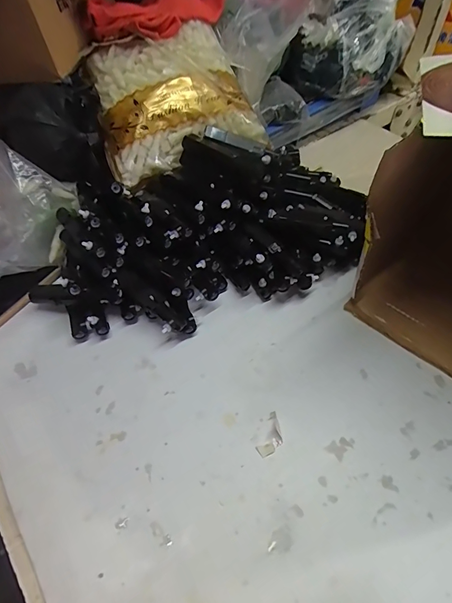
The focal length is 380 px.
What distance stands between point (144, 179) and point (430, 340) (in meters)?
0.42

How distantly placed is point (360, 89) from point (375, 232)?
0.44 metres

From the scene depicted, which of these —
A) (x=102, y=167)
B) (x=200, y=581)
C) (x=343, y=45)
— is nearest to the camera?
(x=200, y=581)

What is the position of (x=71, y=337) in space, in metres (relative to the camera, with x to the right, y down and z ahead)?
(-0.186, 0.044, 0.453)

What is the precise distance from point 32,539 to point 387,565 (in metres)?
0.30

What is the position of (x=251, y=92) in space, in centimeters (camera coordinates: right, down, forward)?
(3.8, -31.3, 56.3)

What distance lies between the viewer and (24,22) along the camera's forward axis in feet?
1.62

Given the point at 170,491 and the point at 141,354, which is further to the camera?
the point at 141,354

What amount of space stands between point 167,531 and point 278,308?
271 millimetres

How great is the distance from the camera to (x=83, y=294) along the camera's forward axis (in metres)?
0.45

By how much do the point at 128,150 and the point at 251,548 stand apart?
1.549 ft

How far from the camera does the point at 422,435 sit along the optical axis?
375 mm

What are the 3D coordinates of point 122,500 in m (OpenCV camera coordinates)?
(-0.095, 0.182, 0.345)

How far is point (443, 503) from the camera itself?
33.7 cm

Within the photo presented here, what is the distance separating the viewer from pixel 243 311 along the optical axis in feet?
1.57

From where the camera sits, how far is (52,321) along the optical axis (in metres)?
0.47

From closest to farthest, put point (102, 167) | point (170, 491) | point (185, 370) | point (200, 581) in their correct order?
point (200, 581), point (170, 491), point (185, 370), point (102, 167)

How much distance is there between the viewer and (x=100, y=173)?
1.795 ft

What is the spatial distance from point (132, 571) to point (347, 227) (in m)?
0.41

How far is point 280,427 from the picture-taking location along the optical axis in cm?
38.1

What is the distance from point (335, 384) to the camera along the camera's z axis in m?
0.41

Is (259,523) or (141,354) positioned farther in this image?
(141,354)

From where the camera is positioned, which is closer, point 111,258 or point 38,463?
point 38,463
